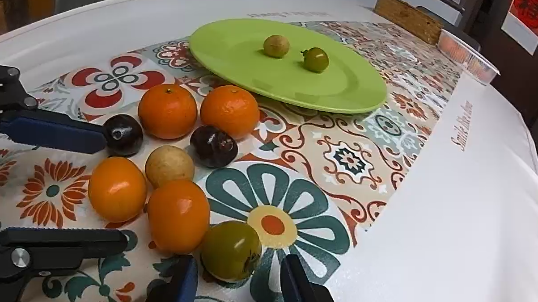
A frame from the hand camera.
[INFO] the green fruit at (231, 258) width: 26 millimeters
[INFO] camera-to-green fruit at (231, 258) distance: 113 millimeters
